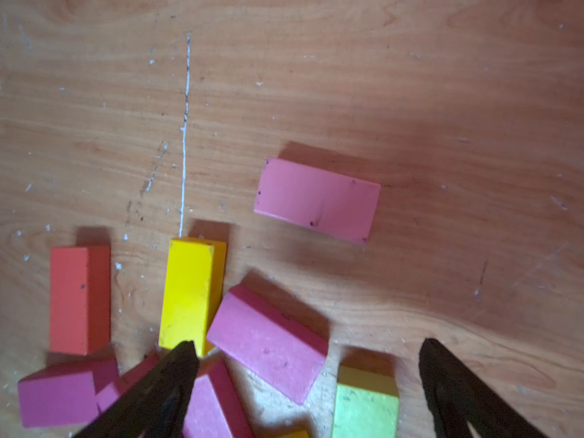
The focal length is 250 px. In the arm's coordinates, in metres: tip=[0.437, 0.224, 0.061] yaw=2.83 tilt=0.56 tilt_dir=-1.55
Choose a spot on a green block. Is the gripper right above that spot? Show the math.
Green block: pixel (365, 402)
Spot straight below the gripper: (326, 318)
Offset right in the picture: about 0.021 m
Offset up in the picture: about -0.031 m
Picture right, in the arm's axes = (cos(yaw), sin(yaw)) = (cos(2.83), sin(2.83)) = (-0.952, 0.307)
Picture up, in the arm's axes = (-sin(yaw), cos(yaw)) = (-0.307, -0.952)
Move = offset right * picture right + offset up * picture up = 0.021 * (-0.952, 0.307) + (-0.031) * (-0.307, -0.952) = (-0.010, 0.036) m
New position = tip + move = (0.437, 0.224) + (-0.010, 0.036) = (0.427, 0.260) m
Distance to move = sqrt((-0.010)^2 + 0.036^2) = 0.037 m
Lined up (within 0.02 m)? 0.037 >= 0.02, so no
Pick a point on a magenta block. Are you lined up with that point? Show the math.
Magenta block: pixel (266, 341)
Spot straight below the gripper: (326, 318)
Offset right in the picture: about -0.029 m
Offset up in the picture: about -0.008 m
Picture right, in the arm's axes = (cos(yaw), sin(yaw)) = (cos(2.83), sin(2.83)) = (-0.952, 0.307)
Picture up, in the arm's axes = (-sin(yaw), cos(yaw)) = (-0.307, -0.952)
Move = offset right * picture right + offset up * picture up = -0.029 * (-0.952, 0.307) + (-0.008) * (-0.307, -0.952) = (0.030, -0.001) m
New position = tip + move = (0.437, 0.224) + (0.030, -0.001) = (0.467, 0.223) m
Distance to move = sqrt(0.030^2 + (-0.001)^2) = 0.030 m
Lined up (within 0.02 m)? 0.030 >= 0.02, so no
